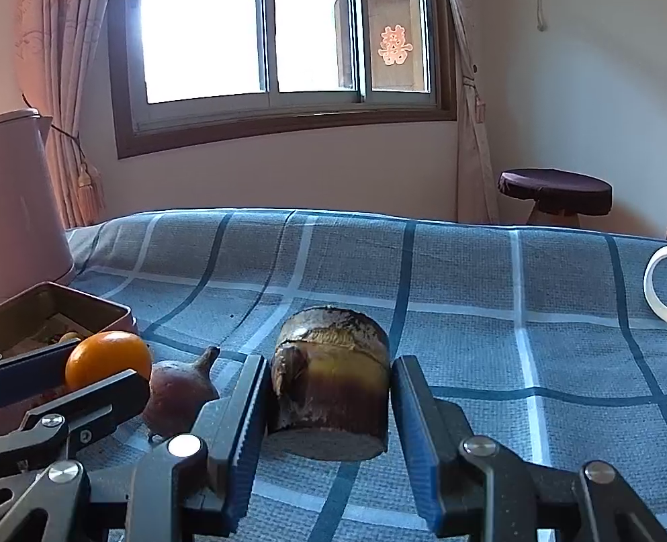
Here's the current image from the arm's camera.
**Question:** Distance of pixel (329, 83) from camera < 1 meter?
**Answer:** No

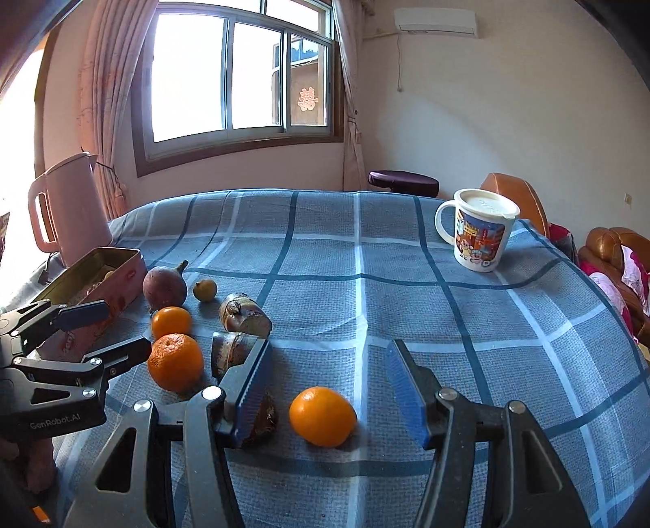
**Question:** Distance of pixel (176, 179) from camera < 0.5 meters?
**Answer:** No

